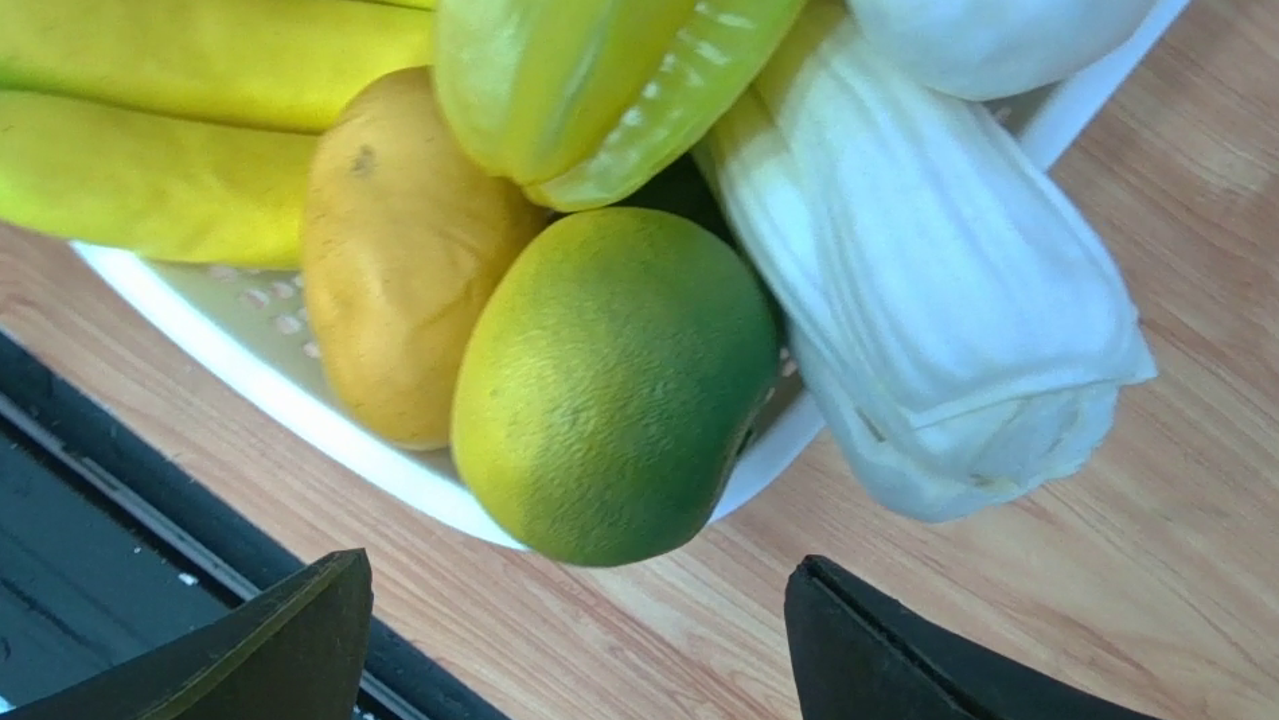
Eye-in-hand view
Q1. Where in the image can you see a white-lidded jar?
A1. There isn't a white-lidded jar in this view.

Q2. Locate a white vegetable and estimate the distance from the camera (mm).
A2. x=939, y=292, 133 millimeters

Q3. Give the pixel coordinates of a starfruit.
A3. x=595, y=70

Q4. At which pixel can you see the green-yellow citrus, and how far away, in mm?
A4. x=611, y=384, 151 millimeters

